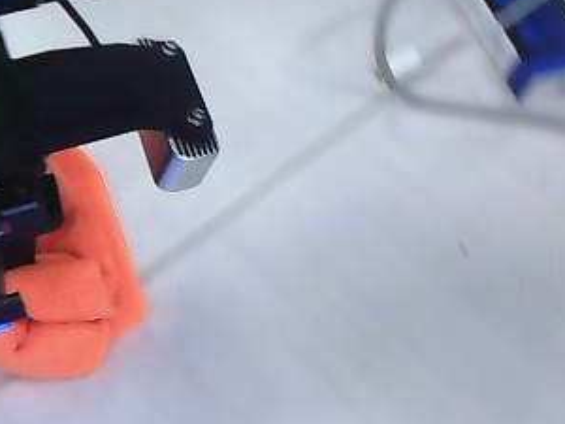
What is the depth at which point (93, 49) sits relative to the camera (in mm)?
340

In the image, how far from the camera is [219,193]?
46.9 cm

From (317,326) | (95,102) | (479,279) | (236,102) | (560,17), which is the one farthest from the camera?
(560,17)

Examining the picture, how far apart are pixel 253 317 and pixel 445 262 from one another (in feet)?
0.371

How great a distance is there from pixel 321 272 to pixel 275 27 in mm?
175

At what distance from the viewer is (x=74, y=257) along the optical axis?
0.379 metres

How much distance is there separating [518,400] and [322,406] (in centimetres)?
10.0

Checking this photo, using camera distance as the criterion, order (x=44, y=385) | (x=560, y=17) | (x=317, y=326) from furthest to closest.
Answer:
(x=560, y=17)
(x=317, y=326)
(x=44, y=385)

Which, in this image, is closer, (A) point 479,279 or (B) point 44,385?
(B) point 44,385

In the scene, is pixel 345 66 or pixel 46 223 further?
pixel 345 66

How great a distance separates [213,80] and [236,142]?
1.85 inches

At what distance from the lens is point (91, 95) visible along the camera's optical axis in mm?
328

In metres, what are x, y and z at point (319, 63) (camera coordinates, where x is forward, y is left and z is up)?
(0.535, -0.022, 0.091)

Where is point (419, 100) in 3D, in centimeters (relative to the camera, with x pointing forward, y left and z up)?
(53.2, -8.2, 6.7)

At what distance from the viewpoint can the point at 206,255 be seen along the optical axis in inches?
17.58

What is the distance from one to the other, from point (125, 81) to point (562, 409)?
27.1cm

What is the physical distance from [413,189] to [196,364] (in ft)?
0.549

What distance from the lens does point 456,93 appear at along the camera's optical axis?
54.3cm

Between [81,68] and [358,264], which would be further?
[358,264]

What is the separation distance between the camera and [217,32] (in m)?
0.533

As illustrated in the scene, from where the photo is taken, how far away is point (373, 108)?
0.524 m

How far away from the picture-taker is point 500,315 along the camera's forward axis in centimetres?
46.3

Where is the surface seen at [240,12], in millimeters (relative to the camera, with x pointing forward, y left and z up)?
(547, 27, 126)
